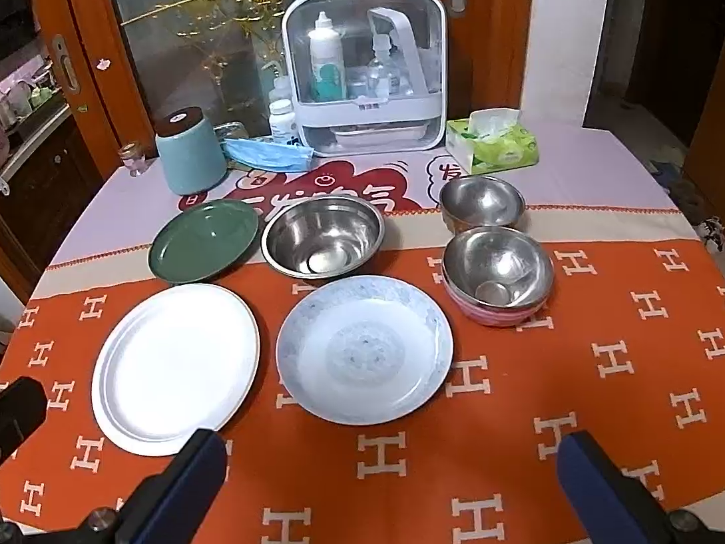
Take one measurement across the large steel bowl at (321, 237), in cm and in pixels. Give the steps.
Real span ≈ 15.0 cm
Opposite edges: (262, 240), (383, 235)
Span in pixels = √((383 - 262)² + (240 - 235)²) = 121 px
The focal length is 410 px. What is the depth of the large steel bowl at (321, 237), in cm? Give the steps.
Depth = focal length · real span / span in pixels = 410 · 15.0 / 121 = 50.8 cm
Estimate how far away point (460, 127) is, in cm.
61.4
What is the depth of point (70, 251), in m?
0.578
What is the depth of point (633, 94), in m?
2.532
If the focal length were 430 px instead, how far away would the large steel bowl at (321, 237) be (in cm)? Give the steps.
Depth = focal length · real span / span in pixels = 430 · 15.0 / 121 = 53.3 cm
